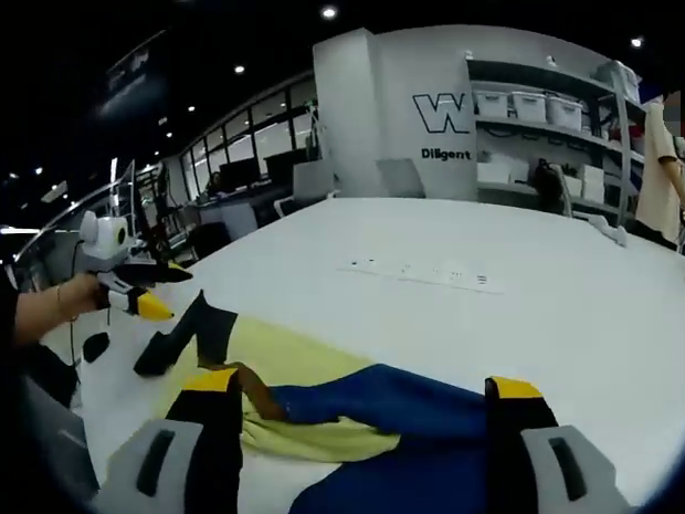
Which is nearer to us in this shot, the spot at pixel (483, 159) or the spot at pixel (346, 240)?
the spot at pixel (346, 240)

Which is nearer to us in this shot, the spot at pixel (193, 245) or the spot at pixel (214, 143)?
the spot at pixel (193, 245)

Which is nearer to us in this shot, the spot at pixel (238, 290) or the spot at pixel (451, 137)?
the spot at pixel (238, 290)

